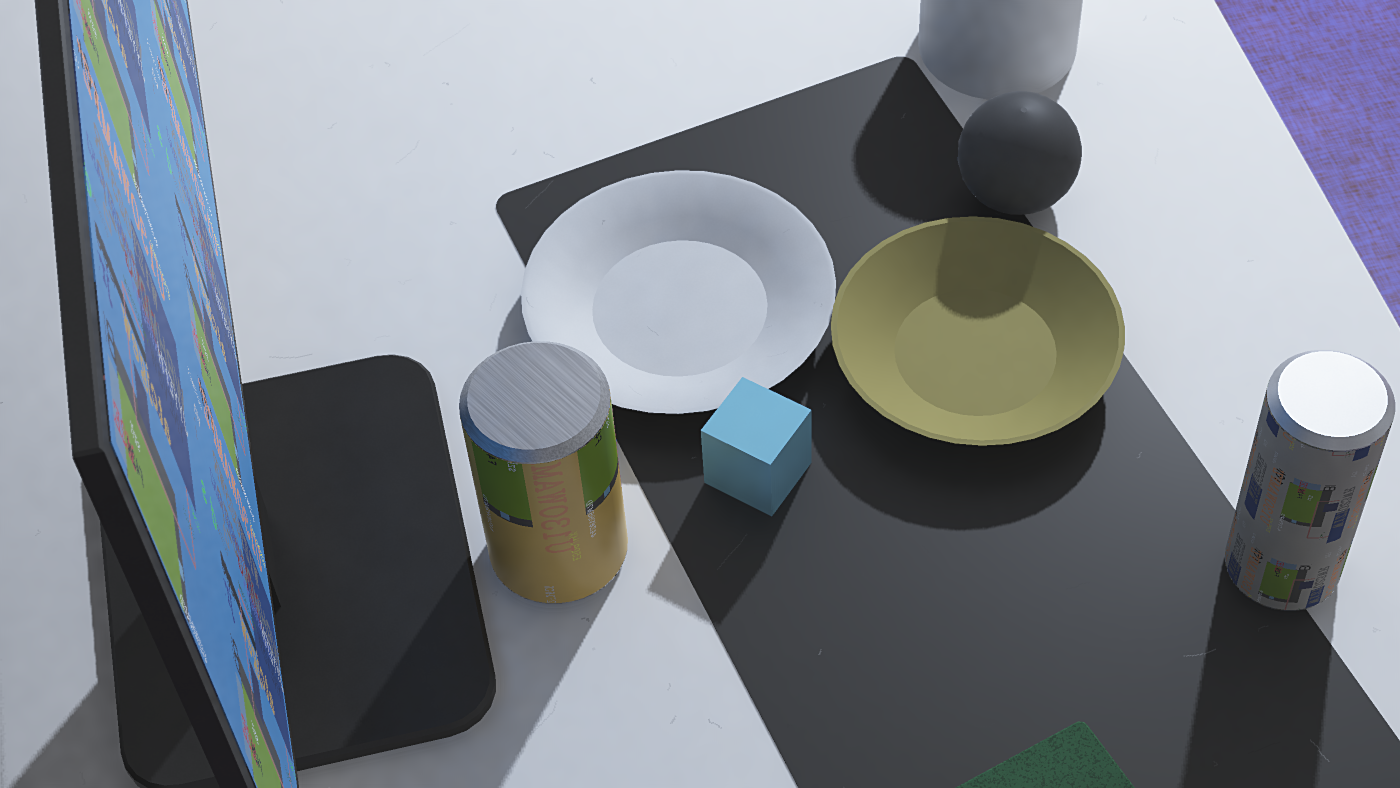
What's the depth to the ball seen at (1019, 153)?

approx. 1.158 metres

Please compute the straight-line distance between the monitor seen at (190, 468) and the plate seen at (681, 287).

approx. 0.467 metres

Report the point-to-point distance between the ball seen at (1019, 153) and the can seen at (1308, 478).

approx. 0.264 metres

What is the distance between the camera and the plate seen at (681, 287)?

approx. 1.181 metres

